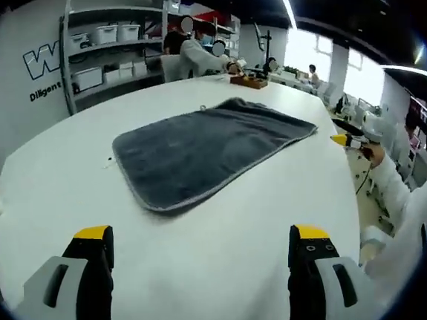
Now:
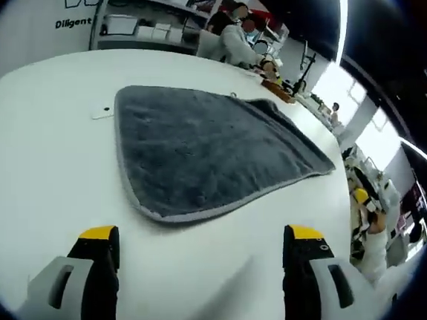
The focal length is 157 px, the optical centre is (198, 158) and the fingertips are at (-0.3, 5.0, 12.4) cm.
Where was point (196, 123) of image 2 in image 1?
[177, 144]
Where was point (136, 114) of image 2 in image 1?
[131, 154]
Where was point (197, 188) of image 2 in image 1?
[185, 186]
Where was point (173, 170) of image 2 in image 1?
[168, 181]
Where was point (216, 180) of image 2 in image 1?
[198, 178]
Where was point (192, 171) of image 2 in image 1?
[181, 177]
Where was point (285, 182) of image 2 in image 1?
[259, 159]
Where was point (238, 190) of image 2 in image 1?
[217, 178]
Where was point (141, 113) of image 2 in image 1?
[135, 152]
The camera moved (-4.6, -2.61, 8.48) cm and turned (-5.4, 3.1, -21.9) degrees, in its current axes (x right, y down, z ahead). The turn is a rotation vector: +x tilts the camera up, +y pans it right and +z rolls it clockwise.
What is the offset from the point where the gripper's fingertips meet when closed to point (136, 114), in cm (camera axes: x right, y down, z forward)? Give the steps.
Match in image 1: (131, 154)
Lens distortion: small
Corrected for the turn = (131, 154) rotated by (5.4, -3.1, 21.9) degrees = (129, 112)
Parallax in x = 129 − 136 = -7 px, too small to triangulate
Depth by eye ≈ 23.9 cm
Right of the camera ≈ -10.4 cm
Down from the camera ≈ -7.3 cm
From the fingertips = (right, down, depth) − fingertips = (-10.4, -7.3, 23.9) − (-0.3, 5.0, 12.4) = (-10.1, -12.3, 11.5) cm
Between the fingers? no
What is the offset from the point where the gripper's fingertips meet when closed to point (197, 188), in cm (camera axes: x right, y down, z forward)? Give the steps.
Match in image 1: (185, 186)
Lens distortion: small
Corrected for the turn = (185, 186) rotated by (5.4, -3.1, 21.9) degrees = (170, 163)
Parallax in x = 170 − 197 = -27 px
Pixels from centre = 170 − 198 = -28 px
Depth = (focal length × move right − pixels from centre × move ahead) / parallax = (157 × (-4.6) − (-28) × 8.48) / (-27) = (-722.2 − (-237.44)) / (-27) = -484.76 / (-27) = 18.0 cm
Right of the camera = (x − centre x) × depth / focal length = (197 − 198) × 18.0 / 157 = -0.1 cm
Down from the camera = (y − centre y) × depth / focal length = (188 − 158) × 18.0 / 157 = 3.4 cm
From the fingertips = (right, down, depth) − fingertips = (-0.1, 3.4, 18.0) − (-0.3, 5.0, 12.4) = (0.2, -1.6, 5.6) cm
Between the fingers? no
